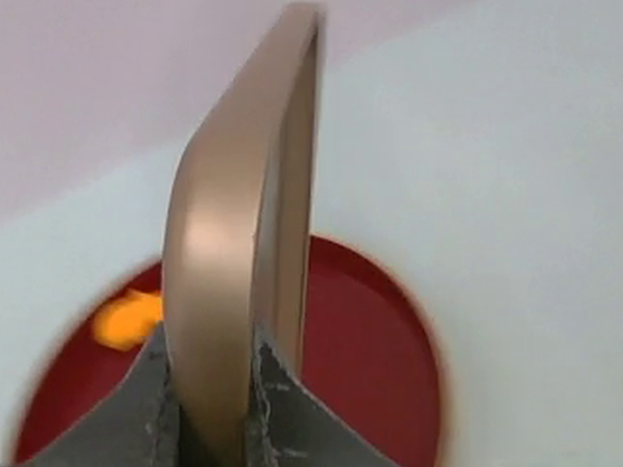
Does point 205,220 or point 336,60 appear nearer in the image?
point 205,220

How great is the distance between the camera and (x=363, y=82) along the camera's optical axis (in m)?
0.664

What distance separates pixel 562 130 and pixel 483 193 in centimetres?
7.6

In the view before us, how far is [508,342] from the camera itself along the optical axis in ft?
1.536

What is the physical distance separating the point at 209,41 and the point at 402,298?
0.289 m

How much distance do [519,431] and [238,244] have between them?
374 mm

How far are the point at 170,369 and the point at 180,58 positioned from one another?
0.572m

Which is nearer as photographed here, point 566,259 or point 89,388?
point 566,259

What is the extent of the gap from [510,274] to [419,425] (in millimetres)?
118

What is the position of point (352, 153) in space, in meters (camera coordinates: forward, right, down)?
(0.612, 0.031, -0.064)

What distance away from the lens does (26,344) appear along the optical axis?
585mm

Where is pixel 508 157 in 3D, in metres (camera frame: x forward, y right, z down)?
(0.559, 0.139, -0.054)

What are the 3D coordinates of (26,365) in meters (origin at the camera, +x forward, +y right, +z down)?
(0.572, -0.225, 0.104)

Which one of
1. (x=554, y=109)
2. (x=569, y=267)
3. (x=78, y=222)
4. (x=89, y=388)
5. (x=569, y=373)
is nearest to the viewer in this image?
(x=569, y=373)

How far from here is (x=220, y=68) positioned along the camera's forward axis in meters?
0.656

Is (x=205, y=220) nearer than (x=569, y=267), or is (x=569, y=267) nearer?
(x=205, y=220)

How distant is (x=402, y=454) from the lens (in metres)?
0.437

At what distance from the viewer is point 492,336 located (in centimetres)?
47.3

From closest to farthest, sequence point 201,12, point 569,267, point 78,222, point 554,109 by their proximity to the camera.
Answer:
point 569,267
point 554,109
point 201,12
point 78,222

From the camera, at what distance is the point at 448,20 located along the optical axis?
68.0 centimetres

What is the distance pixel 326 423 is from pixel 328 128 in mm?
557

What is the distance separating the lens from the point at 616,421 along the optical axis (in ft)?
1.379

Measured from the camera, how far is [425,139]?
23.47 inches
